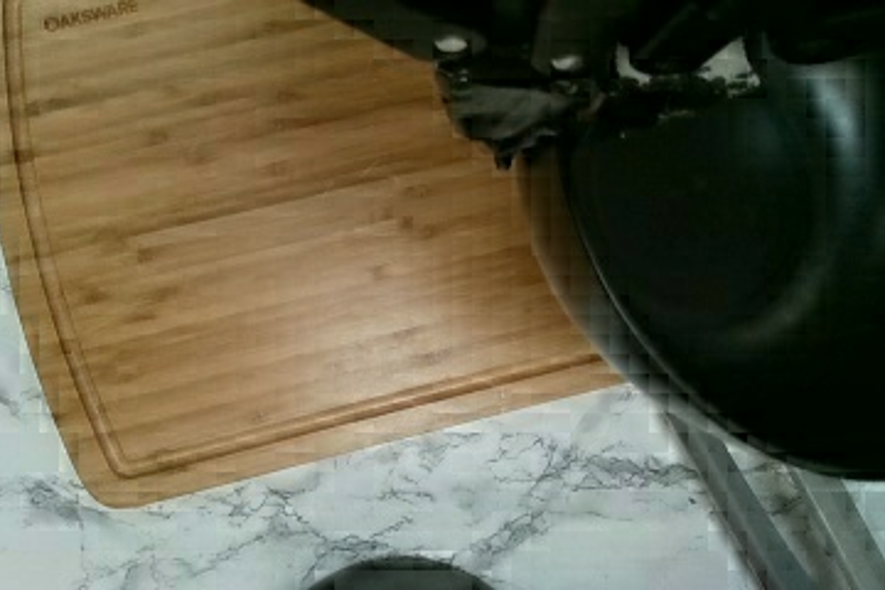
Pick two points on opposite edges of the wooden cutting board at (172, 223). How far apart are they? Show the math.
Actual size ≈ 24.6 cm
Edge pixels: (10, 265), (470, 148)
Size in pixels = √((470 − 10)² + (265 − 148)²) = 475 px
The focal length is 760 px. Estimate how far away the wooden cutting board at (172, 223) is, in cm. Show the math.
Distance from the camera = focal length × actual size / size in pixels = 760 × 24.6 / 475 = 39.4 cm
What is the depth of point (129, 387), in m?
0.390
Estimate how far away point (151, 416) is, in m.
0.389
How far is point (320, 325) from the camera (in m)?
0.396
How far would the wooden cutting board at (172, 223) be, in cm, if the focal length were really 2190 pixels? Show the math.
Distance from the camera = focal length × actual size / size in pixels = 2190 × 24.6 / 475 = 113.4 cm
